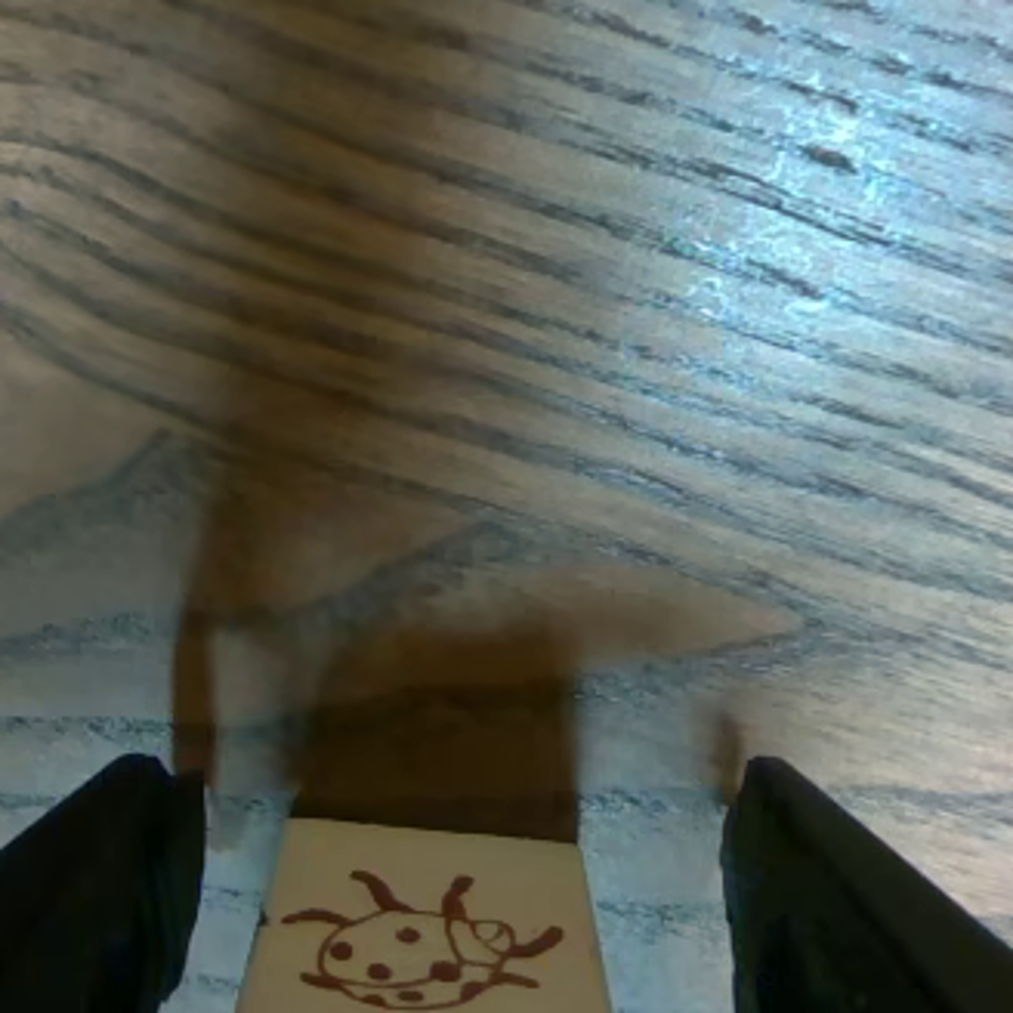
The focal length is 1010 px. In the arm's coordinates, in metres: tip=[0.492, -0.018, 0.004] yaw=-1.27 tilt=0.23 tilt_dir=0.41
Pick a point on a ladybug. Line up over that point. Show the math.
Ladybug: at (403, 955)
Where the gripper would land: (422, 777)
Error right in the picture ≈ -0.002 m
Error up in the picture ≈ -0.006 m
Picture right, in the arm's axes = (cos(yaw), sin(yaw)) = (cos(-1.27), sin(-1.27)) = (0.296, -0.955)
Picture up, in the arm's axes = (-sin(yaw), cos(yaw)) = (0.955, 0.296)
Move = error right × picture right + error up × picture up = -0.002 × (0.296, -0.955) + (-0.006) × (0.955, 0.296) = (-0.006, 0.000) m
Goal = tip + move = (0.492, -0.018) + (-0.006, 0.000) = (0.486, -0.018) m
Length of the move = √((-0.006)² + 0.000²) = 0.006 m
Already lined up (within 0.02 m)? 0.006 < 0.02, so yes
